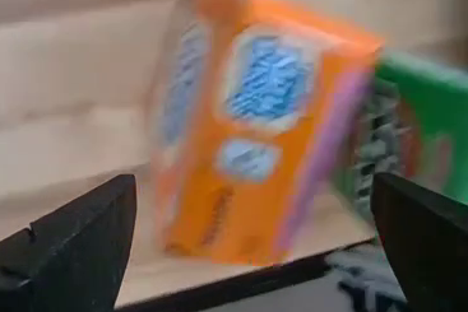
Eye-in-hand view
**which direction should the robot hand go, and how much, to face the green box seen at (x=467, y=145) straight on
Measure in inches. Digits only. Positive means right and down.**
(3, 0)

**what's the forward distance to the green box seen at (x=467, y=145) from the fingertips along the approach axis
Measure in inches. Digits only.**
1

**quick one: wrist camera frame, up or down for the fingers to point at the orange cereal box seen at (x=250, y=131)**
up

